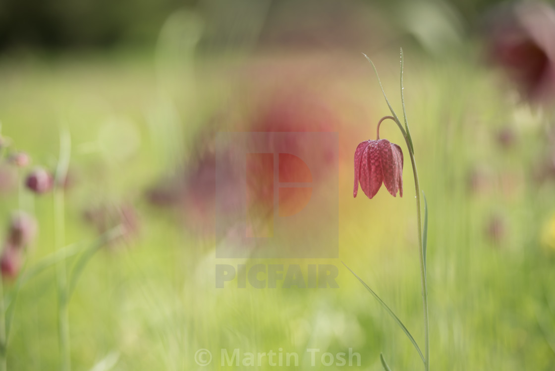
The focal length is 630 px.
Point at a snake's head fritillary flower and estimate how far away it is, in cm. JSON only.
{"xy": [378, 167], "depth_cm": 41.6}
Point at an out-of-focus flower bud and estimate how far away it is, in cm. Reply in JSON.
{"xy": [21, 230], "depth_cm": 51.1}
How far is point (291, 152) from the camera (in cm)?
70.3
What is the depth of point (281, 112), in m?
0.704
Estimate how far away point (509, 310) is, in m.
0.622
